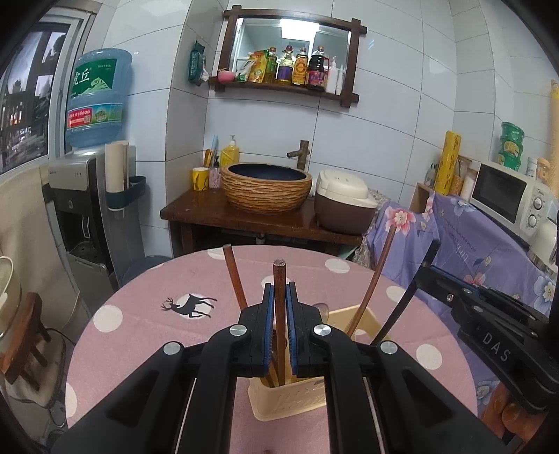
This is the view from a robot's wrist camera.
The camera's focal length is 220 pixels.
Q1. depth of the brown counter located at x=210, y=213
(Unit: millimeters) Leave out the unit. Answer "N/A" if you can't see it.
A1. 760

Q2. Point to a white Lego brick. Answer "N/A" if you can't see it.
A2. N/A

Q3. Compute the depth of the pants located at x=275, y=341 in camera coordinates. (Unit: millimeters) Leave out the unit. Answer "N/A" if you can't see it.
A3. N/A

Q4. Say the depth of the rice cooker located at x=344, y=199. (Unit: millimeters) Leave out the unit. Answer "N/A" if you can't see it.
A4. 669

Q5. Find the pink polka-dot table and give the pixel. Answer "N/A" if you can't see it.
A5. x=140, y=335

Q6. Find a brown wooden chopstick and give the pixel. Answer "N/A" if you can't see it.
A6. x=280, y=279

